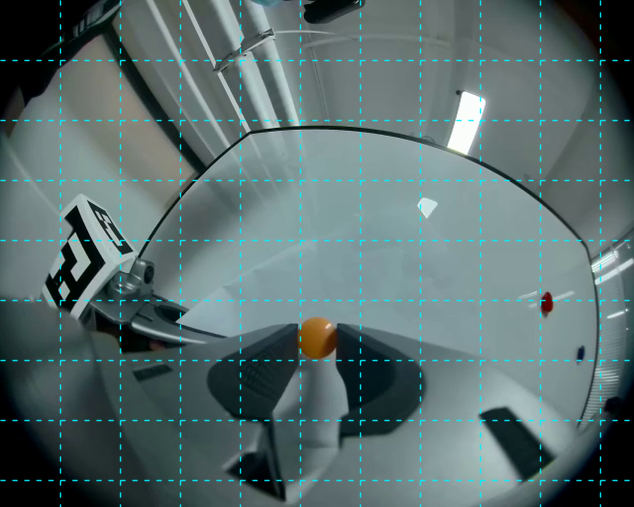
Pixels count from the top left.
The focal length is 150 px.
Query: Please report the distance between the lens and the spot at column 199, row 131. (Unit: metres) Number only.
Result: 0.621
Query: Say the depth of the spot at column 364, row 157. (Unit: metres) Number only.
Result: 0.239
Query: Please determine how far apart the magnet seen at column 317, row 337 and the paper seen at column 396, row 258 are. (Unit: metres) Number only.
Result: 0.110
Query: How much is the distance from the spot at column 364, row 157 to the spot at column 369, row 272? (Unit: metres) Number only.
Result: 0.214
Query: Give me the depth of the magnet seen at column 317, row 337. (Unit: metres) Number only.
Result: 0.110
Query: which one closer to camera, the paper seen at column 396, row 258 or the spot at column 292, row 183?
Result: paper seen at column 396, row 258
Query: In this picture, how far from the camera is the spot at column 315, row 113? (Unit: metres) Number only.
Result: 1.335
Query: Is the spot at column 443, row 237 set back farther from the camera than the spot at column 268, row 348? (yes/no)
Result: Yes.
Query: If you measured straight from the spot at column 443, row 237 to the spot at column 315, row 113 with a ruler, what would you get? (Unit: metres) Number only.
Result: 1.945
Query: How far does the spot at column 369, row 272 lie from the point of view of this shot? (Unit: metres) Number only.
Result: 0.147
